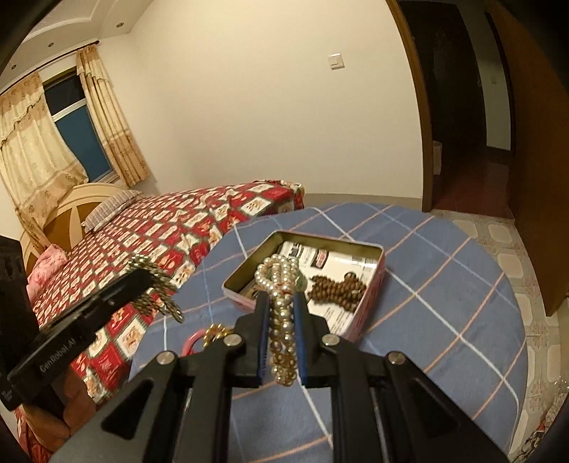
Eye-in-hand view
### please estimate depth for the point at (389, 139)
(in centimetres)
109.5 centimetres.

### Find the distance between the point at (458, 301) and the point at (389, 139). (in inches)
48.3 inches.

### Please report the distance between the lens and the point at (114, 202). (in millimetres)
1441 millimetres.

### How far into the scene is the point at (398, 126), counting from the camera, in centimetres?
101.2 centimetres.

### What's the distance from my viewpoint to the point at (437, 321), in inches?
7.8 inches.

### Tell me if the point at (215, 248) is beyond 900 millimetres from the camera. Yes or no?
No.

